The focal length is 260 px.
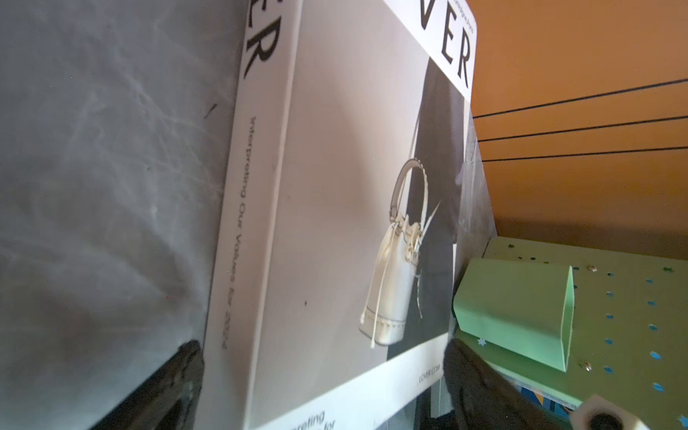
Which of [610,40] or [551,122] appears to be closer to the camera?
[610,40]

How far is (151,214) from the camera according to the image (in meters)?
0.094

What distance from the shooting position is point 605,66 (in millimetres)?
275

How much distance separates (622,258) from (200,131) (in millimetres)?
482

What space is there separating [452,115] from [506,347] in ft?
0.832

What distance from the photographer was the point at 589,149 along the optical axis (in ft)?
1.099

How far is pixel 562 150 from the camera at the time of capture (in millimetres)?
351

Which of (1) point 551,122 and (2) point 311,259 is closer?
(2) point 311,259

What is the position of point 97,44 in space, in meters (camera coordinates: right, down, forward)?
(-0.083, -0.054, 0.079)

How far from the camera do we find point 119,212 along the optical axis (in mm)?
87

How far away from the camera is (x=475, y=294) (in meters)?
0.313

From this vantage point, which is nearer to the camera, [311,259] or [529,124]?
[311,259]

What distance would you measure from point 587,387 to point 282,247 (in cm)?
34.2

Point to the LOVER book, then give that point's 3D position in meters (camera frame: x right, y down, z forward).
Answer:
[345, 201], at (0.000, -0.006, 0.113)

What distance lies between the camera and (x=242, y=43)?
115 millimetres

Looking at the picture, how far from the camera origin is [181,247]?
4.06 inches

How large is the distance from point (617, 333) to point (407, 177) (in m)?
0.317

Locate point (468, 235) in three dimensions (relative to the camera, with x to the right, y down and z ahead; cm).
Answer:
(17.1, 2.7, 37.3)
